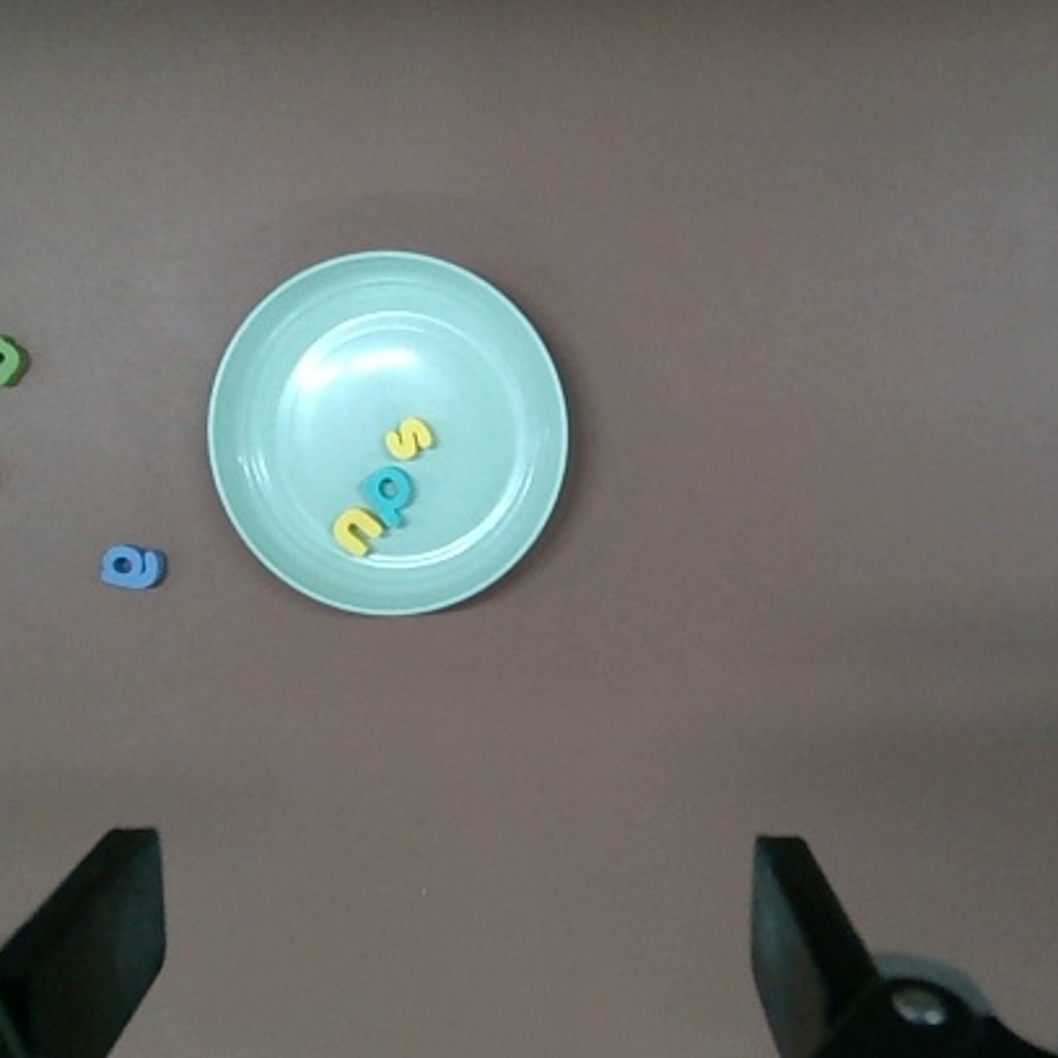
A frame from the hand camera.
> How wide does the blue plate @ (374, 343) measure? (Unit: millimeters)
198
